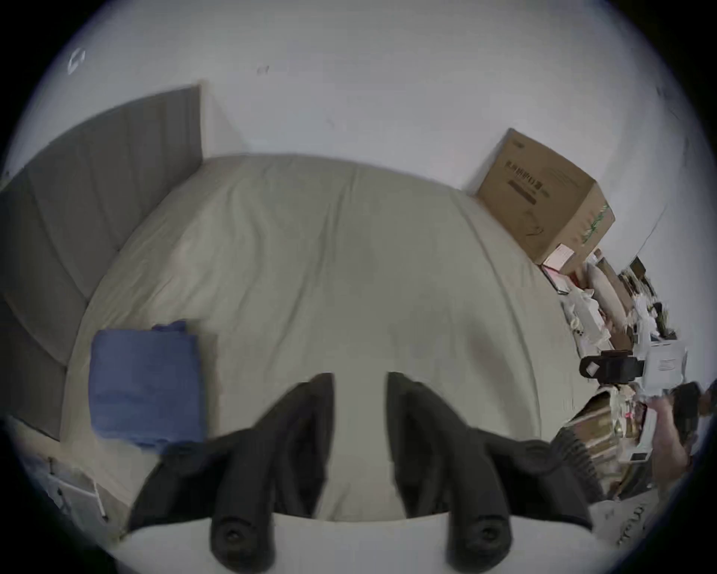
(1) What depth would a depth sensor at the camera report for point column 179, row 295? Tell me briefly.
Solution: I'd say 28.0 cm.
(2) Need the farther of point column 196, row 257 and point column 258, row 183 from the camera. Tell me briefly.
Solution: Point column 258, row 183, by depth.
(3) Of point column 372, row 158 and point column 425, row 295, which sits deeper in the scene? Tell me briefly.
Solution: I'd go with point column 372, row 158.
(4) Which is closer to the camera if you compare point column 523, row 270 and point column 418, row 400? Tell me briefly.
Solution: Point column 418, row 400 is nearer.
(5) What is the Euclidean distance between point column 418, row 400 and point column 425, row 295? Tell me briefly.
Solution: It's about 36.2 cm.
